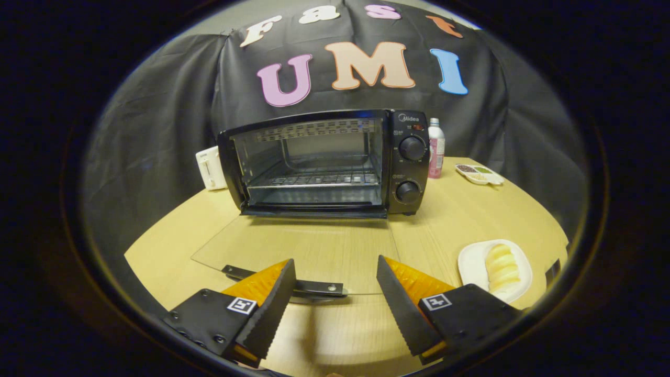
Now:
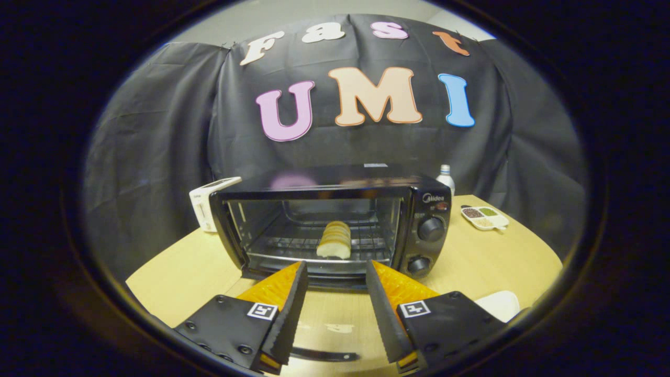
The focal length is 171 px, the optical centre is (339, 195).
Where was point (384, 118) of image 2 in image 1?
[379, 83]
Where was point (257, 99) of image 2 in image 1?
[258, 73]
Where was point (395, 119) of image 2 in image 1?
[389, 83]
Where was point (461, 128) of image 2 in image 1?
[454, 95]
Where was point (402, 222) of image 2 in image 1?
[385, 143]
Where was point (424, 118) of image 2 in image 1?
[417, 84]
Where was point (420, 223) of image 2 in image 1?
[400, 141]
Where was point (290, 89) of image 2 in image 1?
[289, 62]
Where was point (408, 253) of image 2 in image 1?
[394, 174]
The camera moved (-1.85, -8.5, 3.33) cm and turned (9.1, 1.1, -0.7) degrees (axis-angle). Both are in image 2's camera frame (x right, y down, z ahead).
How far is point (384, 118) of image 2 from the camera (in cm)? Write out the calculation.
In image 1: (379, 83)
Lens distortion: too large to triangulate
Estimated depth ≈ 56.6 cm
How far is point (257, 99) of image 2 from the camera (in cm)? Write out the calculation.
In image 1: (258, 73)
Lens distortion: too large to triangulate
Estimated depth ≈ 60.9 cm
